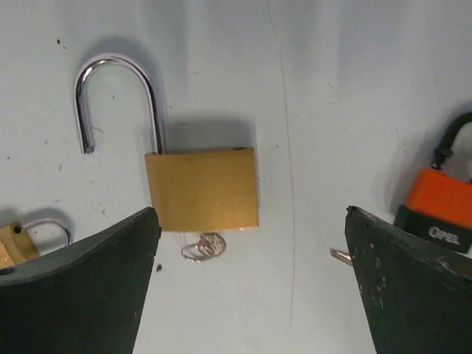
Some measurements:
Relative to the end effector, the silver shackle falls on the left.
Relative to the end effector, the padlock at pixel [439, 213] falls on the right.
To be level with the padlock at pixel [439, 213], the gripper must still advance 0.8 in.
